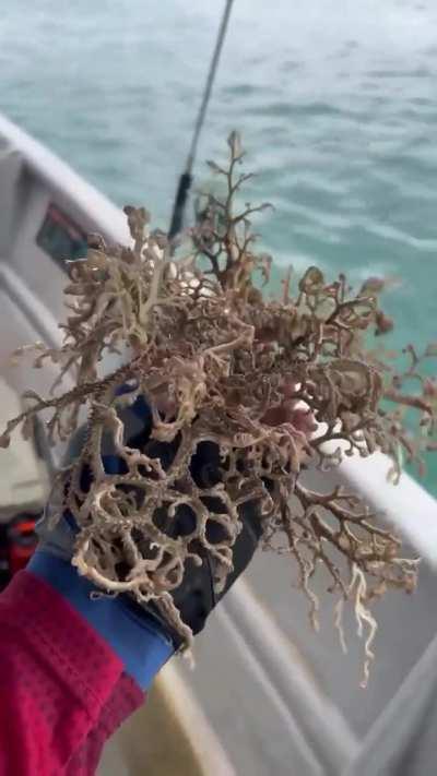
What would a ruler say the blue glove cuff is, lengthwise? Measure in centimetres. 8.5cm
